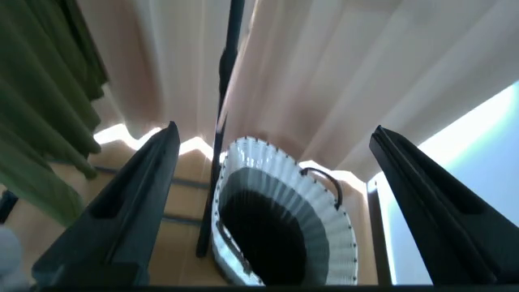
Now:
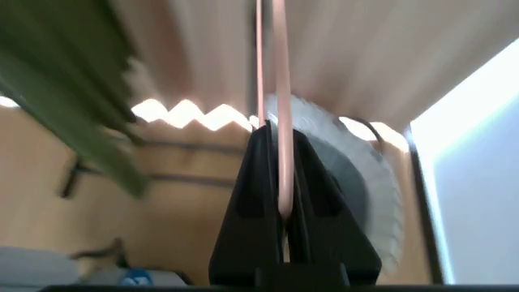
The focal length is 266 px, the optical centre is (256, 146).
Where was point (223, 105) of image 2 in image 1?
[195, 138]
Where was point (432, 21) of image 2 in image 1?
[393, 83]
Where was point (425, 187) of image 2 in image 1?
[383, 235]
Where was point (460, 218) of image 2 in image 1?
[413, 269]
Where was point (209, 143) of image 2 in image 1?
[173, 174]
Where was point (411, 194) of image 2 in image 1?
[370, 240]
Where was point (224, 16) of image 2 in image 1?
[200, 56]
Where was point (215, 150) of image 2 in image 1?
[178, 183]
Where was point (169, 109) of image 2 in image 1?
[133, 136]
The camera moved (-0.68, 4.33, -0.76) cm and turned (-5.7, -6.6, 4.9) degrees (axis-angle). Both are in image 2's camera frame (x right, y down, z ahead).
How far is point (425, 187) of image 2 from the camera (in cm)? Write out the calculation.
In image 1: (383, 235)
Lens distortion: small
Without the rotation = (383, 235) rotated by (5.7, 6.6, -4.9) degrees = (425, 198)
Shift in y = 198 − 187 = 11 px
Pixels from centre = 198 − 146 = 52 px
Depth = (focal length × move down − pixels from centre × move ahead) ÷ shift = (266 × 4.33 − 52 × (-0.76)) ÷ 11 = (1151.78 − (-39.52)) ÷ 11 = 1191.3 ÷ 11 = 108.3 cm
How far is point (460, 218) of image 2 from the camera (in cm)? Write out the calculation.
In image 1: (413, 269)
Lens distortion: small
Without the rotation = (413, 269) rotated by (5.7, 6.6, -4.9) degrees = (460, 231)
Shift in y = 231 − 218 = 13 px
Pixels from centre = 231 − 146 = 85 px
Depth = (focal length × move down − pixels from centre × move ahead) ÷ shift = (266 × 4.33 − 85 × (-0.76)) ÷ 13 = (1151.78 − (-64.6)) ÷ 13 = 1216.38 ÷ 13 = 93.6 cm
